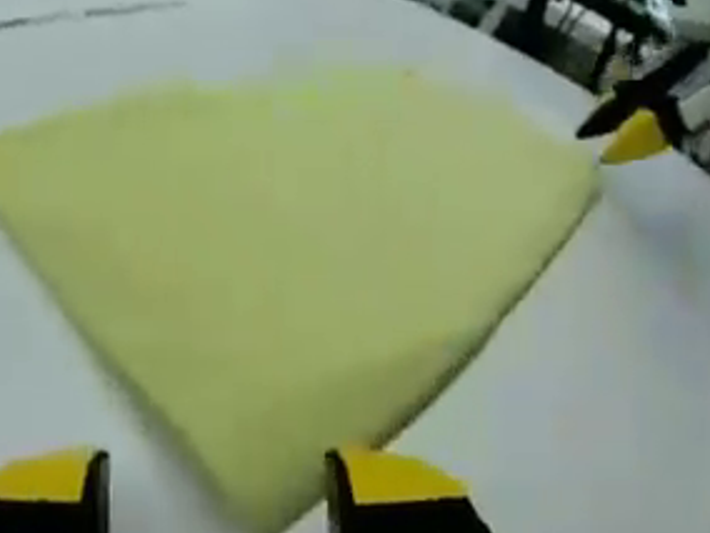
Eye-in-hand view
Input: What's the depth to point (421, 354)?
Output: Approximately 19.6 cm
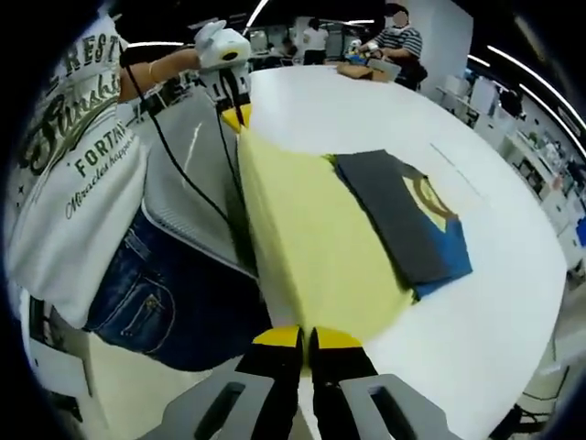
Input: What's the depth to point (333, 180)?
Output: Approximately 33.7 cm
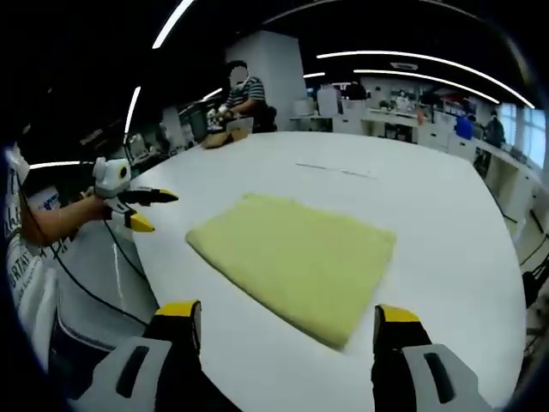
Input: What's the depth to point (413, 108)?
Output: Approximately 315.3 cm
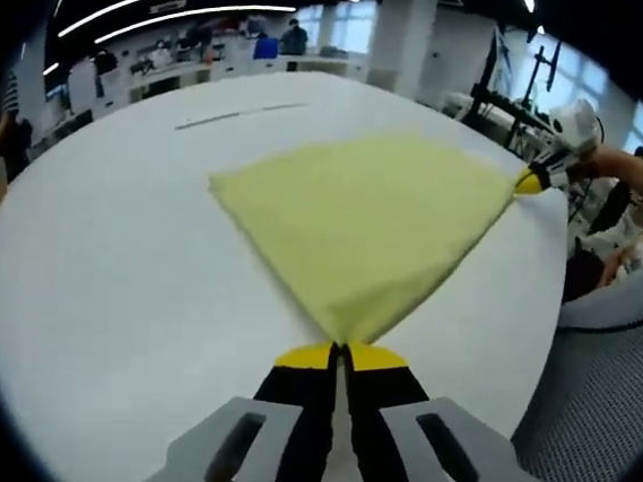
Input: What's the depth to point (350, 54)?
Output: Approximately 349.8 cm
